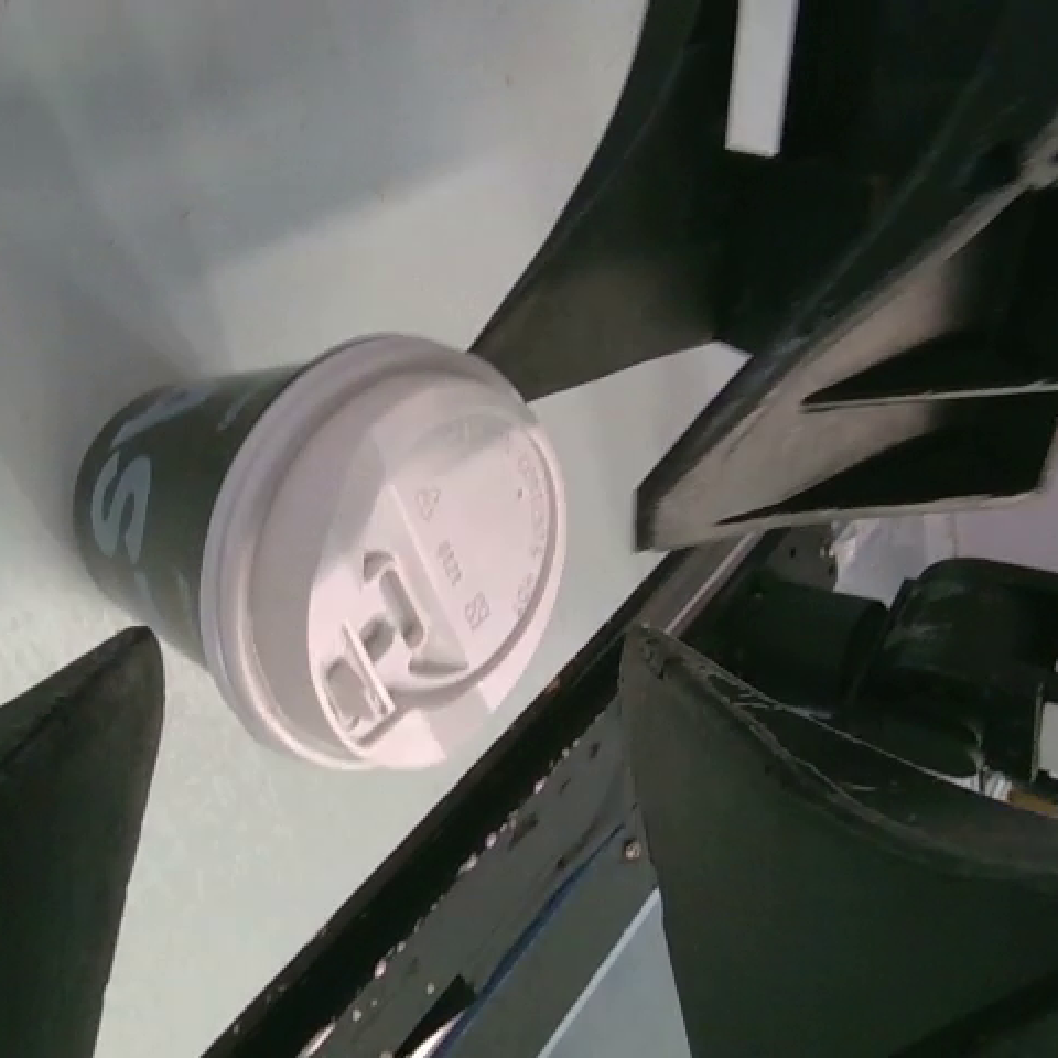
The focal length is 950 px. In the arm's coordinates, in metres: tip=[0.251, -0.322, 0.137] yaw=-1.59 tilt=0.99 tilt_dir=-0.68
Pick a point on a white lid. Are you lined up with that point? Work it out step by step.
White lid: at (391, 607)
Where the gripper would land, going straight down: (298, 618)
Gap right in the image ~ 0.022 m
Gap up in the image ~ -0.002 m
Image right, in the arm's axes = (cos(yaw), sin(yaw)) = (cos(-1.59), sin(-1.59)) = (-0.019, -1.000)
Image up, in the arm's axes = (-sin(yaw), cos(yaw)) = (1.000, -0.019)
Move = gap right * image right + gap up * image up = 0.022 * (-0.019, -1.000) + (-0.002) * (1.000, -0.019) = (-0.002, -0.022) m
New position = tip + move = (0.251, -0.322) + (-0.002, -0.022) = (0.249, -0.344) m
Distance to move = sqrt((-0.002)**2 + (-0.022)**2) = 0.022 m
Lined up (within 0.02 m)? 0.022 >= 0.02, so no
